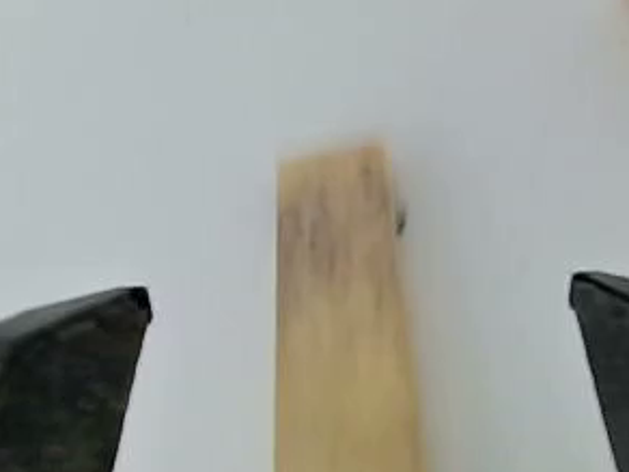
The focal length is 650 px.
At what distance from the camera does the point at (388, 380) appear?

0.138 m

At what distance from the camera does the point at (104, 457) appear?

0.083 m

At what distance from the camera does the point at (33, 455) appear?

0.068 m

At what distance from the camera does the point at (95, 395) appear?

0.082 m

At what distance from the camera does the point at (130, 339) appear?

0.094 m

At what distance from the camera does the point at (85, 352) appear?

0.081 m

